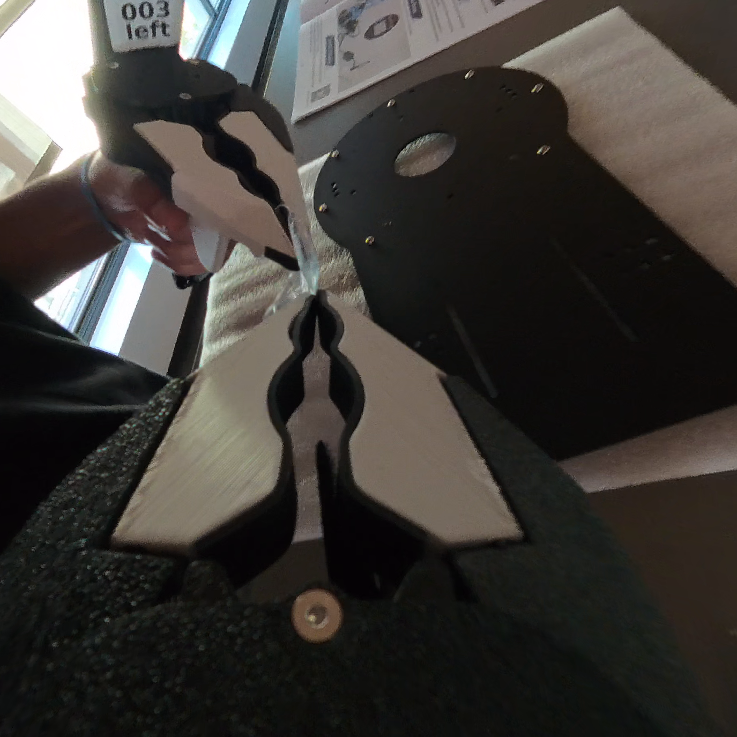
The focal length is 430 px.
> How far does the camera sit from the matte black plate at (559,270)? Use a full sentence.
Looking through the camera, the matte black plate at (559,270) is about 202 millimetres away.
> How far does the camera sit from the spot at pixel (110,172)? Use a full sentence.
Looking through the camera, the spot at pixel (110,172) is about 247 millimetres away.
> How far does the camera sit from the spot at pixel (625,75)? Use a full sentence.
Looking through the camera, the spot at pixel (625,75) is about 251 millimetres away.
> How far does the camera sit from the spot at pixel (267,187)? Use a full sentence.
Looking through the camera, the spot at pixel (267,187) is about 181 millimetres away.
> How far does the camera sit from the spot at pixel (652,173)? Use a full sentence.
Looking through the camera, the spot at pixel (652,173) is about 216 millimetres away.
